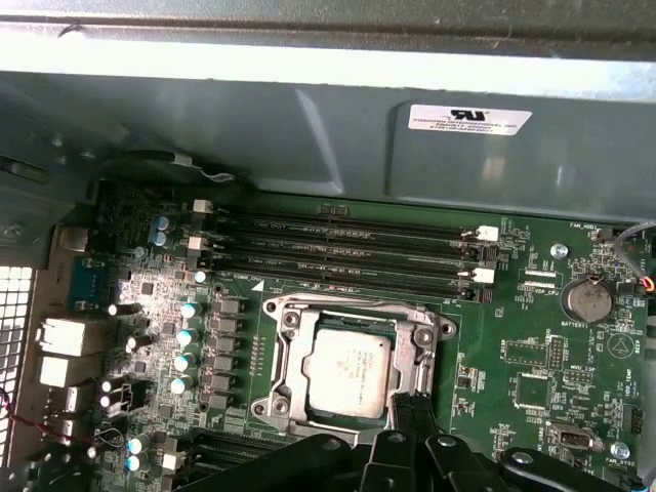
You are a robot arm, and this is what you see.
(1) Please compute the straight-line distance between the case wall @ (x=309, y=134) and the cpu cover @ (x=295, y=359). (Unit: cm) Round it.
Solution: 12 centimeters
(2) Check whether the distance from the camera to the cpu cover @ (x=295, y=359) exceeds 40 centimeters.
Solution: no
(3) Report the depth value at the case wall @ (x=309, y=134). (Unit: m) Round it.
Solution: 0.14 meters
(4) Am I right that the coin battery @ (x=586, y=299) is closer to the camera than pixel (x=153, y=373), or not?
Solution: yes
